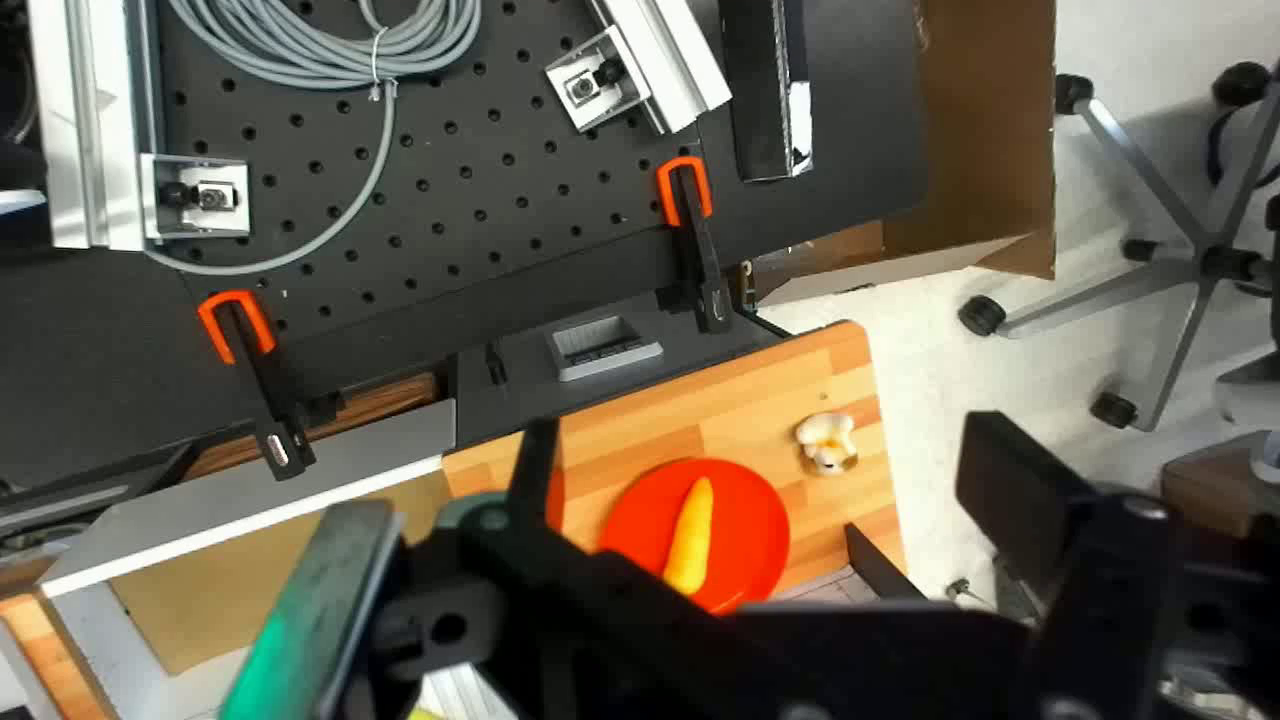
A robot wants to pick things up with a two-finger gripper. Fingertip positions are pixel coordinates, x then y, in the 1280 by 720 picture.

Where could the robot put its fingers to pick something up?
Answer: [[800, 470], [852, 406]]

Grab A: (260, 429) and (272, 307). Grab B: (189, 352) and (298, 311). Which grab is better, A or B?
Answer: B

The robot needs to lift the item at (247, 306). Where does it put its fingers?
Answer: [[235, 387], [295, 368]]

